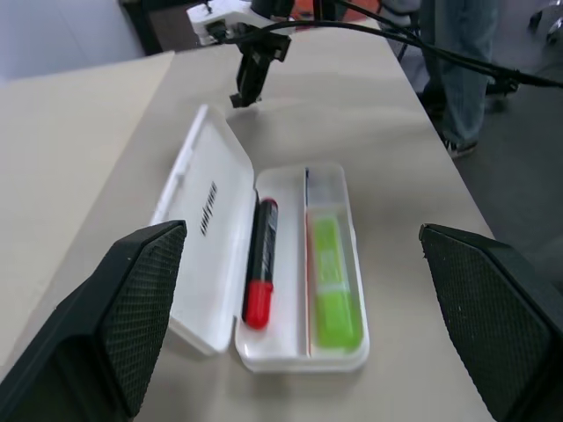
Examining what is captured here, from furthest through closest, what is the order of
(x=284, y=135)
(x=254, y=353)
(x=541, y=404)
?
(x=284, y=135)
(x=254, y=353)
(x=541, y=404)

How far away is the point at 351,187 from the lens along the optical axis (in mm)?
314

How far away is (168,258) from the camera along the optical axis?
0.089 m

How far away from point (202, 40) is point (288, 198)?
0.615 ft

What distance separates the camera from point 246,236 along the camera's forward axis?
0.873 feet

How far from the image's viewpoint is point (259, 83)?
1.331 ft

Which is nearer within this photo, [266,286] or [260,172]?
[266,286]

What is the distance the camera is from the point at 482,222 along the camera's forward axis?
0.262 metres

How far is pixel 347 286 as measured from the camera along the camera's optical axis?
0.761ft

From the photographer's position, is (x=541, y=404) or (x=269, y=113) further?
(x=269, y=113)

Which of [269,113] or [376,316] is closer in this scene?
[376,316]

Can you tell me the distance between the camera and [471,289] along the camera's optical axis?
7.7 centimetres

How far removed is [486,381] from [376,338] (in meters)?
0.148

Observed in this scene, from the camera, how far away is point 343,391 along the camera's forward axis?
0.637ft

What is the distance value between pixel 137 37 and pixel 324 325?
1.116m

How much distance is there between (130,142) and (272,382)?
15.42 inches

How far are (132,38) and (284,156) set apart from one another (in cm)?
90.3

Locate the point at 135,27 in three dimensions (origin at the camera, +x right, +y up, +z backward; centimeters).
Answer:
(-43.6, 56.0, -102.9)

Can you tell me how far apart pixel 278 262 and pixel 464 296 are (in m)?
0.194

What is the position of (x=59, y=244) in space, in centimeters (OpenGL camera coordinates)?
(-22.6, -3.2, -35.1)

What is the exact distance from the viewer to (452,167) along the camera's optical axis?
31.3 cm

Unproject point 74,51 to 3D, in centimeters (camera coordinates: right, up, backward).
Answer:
(-50.8, 40.0, -84.1)

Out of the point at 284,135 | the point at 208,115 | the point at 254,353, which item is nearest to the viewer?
the point at 254,353
